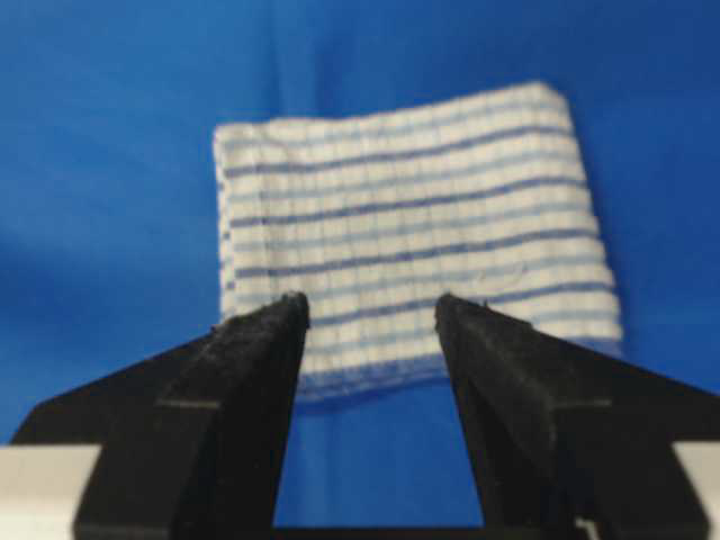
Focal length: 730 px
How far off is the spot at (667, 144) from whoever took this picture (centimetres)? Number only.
35.9
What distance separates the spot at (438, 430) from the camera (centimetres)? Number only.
32.5
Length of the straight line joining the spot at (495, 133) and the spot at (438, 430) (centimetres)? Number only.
14.8
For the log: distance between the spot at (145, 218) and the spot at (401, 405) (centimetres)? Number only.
16.3
